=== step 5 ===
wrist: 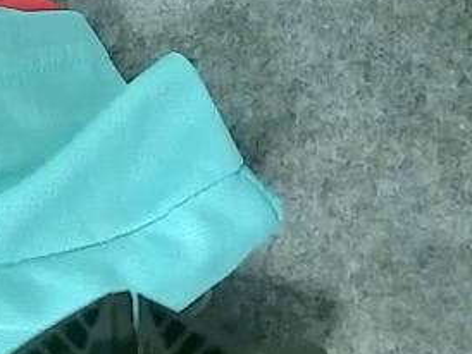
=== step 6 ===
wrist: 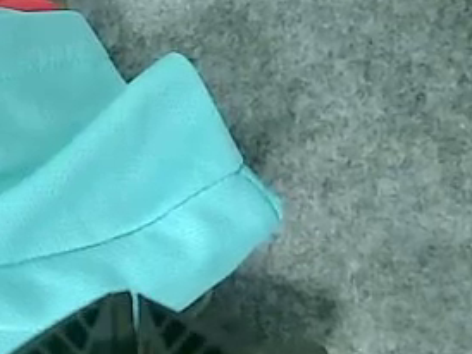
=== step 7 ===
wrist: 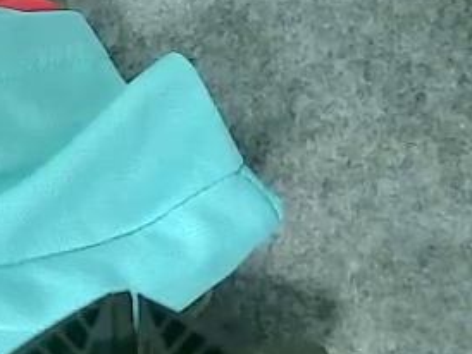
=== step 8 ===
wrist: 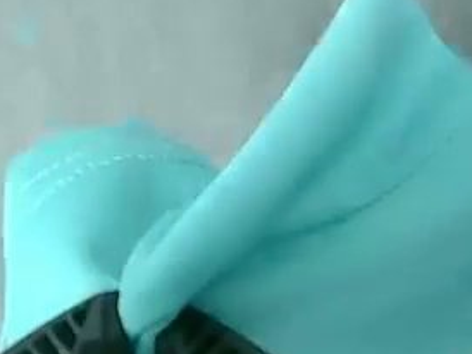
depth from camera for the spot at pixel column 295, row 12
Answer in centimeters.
33.1cm.
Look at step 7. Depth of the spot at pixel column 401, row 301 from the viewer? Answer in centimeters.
Around 26.4cm.
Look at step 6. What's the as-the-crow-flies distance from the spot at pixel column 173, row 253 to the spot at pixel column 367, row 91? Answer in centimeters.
approx 9.4cm
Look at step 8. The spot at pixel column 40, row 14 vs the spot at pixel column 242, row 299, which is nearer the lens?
The spot at pixel column 242, row 299 is nearer the lens.
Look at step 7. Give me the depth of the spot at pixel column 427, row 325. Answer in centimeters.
About 26.5cm from the camera.
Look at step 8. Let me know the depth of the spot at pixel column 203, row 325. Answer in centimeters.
It's about 12.3cm away.
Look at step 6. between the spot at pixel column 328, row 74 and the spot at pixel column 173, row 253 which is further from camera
It would be the spot at pixel column 328, row 74.
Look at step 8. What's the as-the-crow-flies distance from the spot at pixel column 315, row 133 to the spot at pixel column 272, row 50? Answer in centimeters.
It's about 21.1cm.
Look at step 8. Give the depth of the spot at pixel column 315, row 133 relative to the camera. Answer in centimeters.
About 12.6cm.
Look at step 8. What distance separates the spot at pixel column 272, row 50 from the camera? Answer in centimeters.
Around 33.2cm.
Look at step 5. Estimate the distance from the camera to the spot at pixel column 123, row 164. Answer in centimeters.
19.9cm, roughly.
